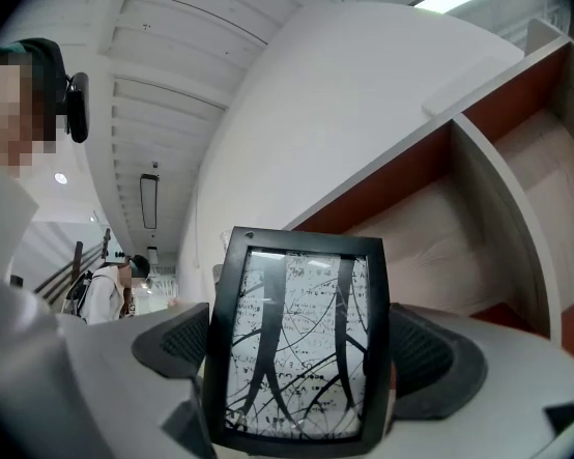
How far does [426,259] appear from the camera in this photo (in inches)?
7.00

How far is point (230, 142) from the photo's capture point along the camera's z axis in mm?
924

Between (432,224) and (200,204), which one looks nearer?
(432,224)

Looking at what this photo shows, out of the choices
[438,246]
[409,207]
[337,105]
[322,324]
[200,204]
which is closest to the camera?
[322,324]

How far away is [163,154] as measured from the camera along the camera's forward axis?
4.853 ft

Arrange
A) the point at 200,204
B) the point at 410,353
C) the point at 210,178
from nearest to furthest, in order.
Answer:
1. the point at 410,353
2. the point at 210,178
3. the point at 200,204

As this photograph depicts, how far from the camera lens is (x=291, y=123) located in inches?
17.66

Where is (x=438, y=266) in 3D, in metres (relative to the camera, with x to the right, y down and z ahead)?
(0.214, 0.053, 0.163)

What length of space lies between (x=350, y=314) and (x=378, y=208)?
19.2 cm

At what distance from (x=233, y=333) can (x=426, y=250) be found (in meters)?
0.26

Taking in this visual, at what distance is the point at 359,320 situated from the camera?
0.08 meters

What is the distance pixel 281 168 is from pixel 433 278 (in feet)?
1.49

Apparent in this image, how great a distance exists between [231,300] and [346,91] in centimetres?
47.3

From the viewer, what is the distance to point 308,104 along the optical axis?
398 millimetres

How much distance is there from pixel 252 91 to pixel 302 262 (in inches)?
45.45

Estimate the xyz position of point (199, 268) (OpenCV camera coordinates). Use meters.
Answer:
(-0.789, 0.352, 1.295)

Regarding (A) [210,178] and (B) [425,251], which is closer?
(B) [425,251]

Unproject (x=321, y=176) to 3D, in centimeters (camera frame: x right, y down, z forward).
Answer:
(7.8, -12.1, 34.2)

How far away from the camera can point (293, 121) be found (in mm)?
443

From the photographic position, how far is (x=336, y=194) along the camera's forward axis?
167 mm

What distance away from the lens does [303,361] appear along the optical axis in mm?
71

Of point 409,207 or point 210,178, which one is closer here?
point 409,207

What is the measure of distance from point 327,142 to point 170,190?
96.36 inches
